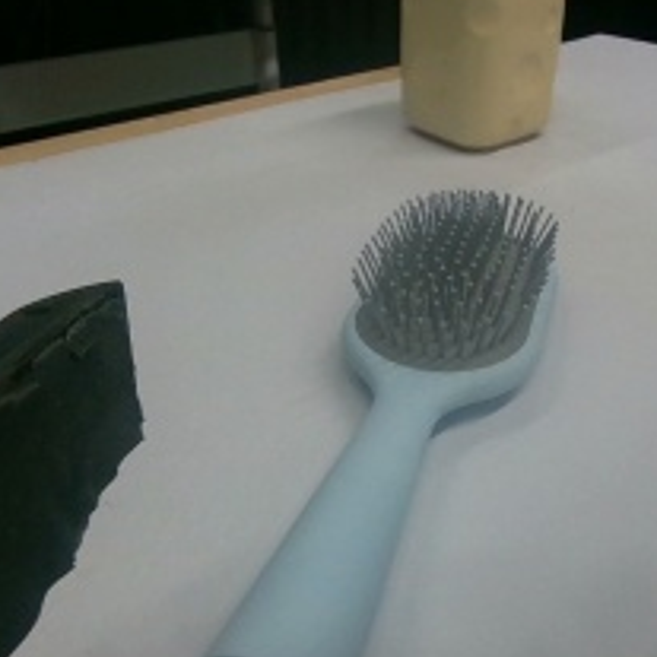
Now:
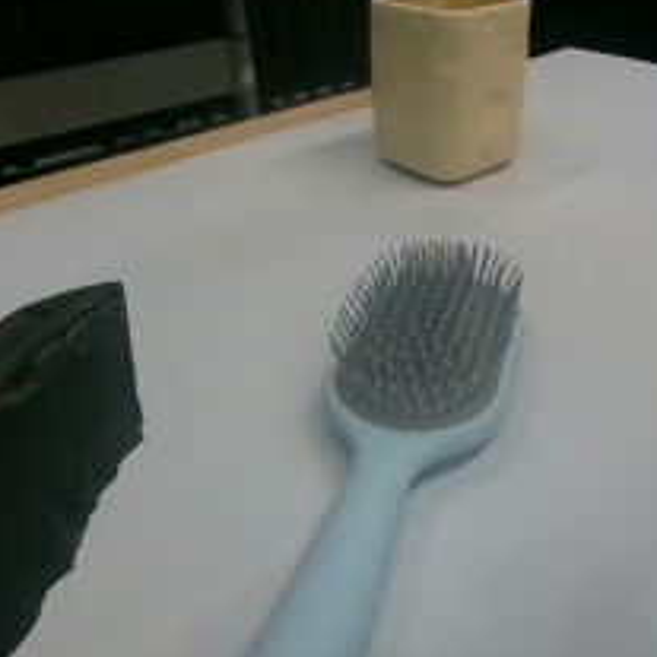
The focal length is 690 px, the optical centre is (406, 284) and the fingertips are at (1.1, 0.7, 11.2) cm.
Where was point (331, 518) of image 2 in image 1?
[348, 454]
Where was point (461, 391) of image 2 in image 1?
[491, 334]
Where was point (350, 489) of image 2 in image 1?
[366, 431]
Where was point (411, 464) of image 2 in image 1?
[434, 407]
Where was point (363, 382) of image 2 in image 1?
[386, 318]
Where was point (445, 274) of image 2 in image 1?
[476, 217]
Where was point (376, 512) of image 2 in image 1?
[396, 449]
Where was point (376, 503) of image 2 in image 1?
[396, 440]
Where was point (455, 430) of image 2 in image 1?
[483, 373]
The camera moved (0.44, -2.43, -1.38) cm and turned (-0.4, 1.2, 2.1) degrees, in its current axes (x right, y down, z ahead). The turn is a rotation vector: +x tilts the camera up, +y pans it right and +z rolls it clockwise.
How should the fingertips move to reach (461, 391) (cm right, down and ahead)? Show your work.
In image 1: (491, 334)
Lens distortion: small
Without the rotation = (491, 334) rotated by (0.4, -1.2, -2.1) degrees = (478, 326)
Parallax in y = 326 − 391 = -65 px
Pixels from centre = 326 − 284 = 42 px
Depth = (focal length × move down − pixels from centre × move ahead) / parallax = (690 × (-2.43) − 42 × (-1.38)) / (-65) = (-1676.7 − (-57.96)) / (-65) = -1618.74 / (-65) = 24.9 cm
Right of the camera = (x − centre x) × depth / focal length = (461 − 406) × 24.9 / 690 = 2.0 cm
Down from the camera = (y − centre y) × depth / focal length = (391 − 284) × 24.9 / 690 = 3.9 cm
Offset = (right, down, depth) − fingertips = (2.0, 3.9, 24.9) − (1.1, 0.7, 11.2) = (0.9, 3.2, 13.7) cm
Is that point where the fingertips would close? no
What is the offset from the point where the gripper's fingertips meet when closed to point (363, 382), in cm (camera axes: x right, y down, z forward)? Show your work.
In image 1: (386, 318)
Lens distortion: small
Without the rotation = (386, 318) rotated by (0.4, -1.2, -2.1) degrees = (373, 314)
Parallax in y = 314 − 382 = -68 px
Pixels from centre = 314 − 284 = 30 px
Depth = (focal length × move down − pixels from centre × move ahead) / parallax = (690 × (-2.43) − 30 × (-1.38)) / (-68) = (-1676.7 − (-41.4)) / (-68) = -1635.3 / (-68) = 24.0 cm
Right of the camera = (x − centre x) × depth / focal length = (363 − 406) × 24.0 / 690 = -1.5 cm
Down from the camera = (y − centre y) × depth / focal length = (382 − 284) × 24.0 / 690 = 3.4 cm
Offset = (right, down, depth) − fingertips = (-1.5, 3.4, 24.0) − (1.1, 0.7, 11.2) = (-2.6, 2.7, 12.8) cm
Is that point where the fingertips would close? no
